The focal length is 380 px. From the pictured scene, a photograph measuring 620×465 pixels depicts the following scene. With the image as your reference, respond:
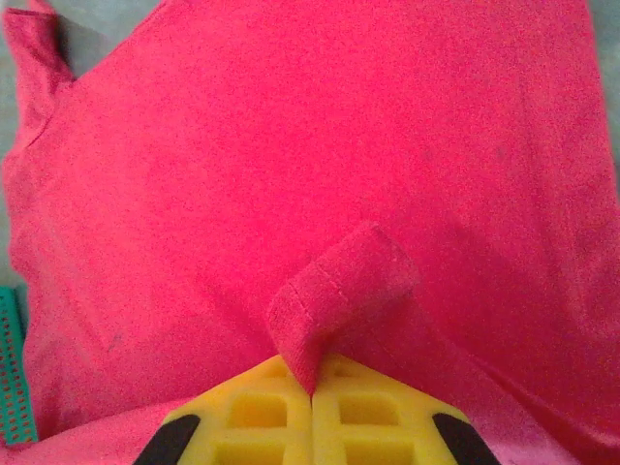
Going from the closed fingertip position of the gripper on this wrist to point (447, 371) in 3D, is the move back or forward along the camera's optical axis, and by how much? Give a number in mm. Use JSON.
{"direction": "forward", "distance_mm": 37}

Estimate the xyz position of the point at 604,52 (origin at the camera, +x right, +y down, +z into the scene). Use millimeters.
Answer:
(86, -53, 112)

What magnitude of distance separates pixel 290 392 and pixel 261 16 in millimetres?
189

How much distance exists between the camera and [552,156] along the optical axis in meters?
0.123

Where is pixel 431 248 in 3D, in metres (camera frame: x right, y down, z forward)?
(0.047, 0.008, 0.152)

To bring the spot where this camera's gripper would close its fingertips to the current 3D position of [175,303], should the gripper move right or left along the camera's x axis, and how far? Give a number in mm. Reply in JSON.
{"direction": "left", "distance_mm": 88}

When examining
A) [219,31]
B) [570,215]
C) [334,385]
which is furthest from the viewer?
[219,31]

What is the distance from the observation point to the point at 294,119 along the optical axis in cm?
18.8

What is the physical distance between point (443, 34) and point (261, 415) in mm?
141

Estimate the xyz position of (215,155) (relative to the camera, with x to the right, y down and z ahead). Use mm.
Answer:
(-57, -43, 220)

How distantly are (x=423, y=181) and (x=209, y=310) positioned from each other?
0.470ft

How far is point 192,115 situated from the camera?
0.231 metres

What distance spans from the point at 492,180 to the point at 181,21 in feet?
0.679

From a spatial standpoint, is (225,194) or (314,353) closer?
(314,353)

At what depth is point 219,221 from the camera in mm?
218

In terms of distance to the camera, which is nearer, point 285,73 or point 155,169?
point 285,73

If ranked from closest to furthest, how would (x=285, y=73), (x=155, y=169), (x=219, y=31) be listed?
(x=285, y=73), (x=219, y=31), (x=155, y=169)

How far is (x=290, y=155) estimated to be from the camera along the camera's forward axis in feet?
0.629

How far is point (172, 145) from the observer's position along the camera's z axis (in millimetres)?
240

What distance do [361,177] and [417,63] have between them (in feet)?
0.166

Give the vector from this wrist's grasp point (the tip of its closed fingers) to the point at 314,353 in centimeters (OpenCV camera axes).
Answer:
(0.0, -0.9, -1.5)

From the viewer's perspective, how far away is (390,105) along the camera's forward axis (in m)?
0.156

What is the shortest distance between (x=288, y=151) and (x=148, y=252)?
130 millimetres

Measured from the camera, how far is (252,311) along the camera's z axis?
20.7 centimetres

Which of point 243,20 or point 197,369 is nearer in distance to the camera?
point 243,20

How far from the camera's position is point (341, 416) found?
0.225 ft

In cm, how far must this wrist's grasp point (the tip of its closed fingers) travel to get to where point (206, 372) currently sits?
15.6
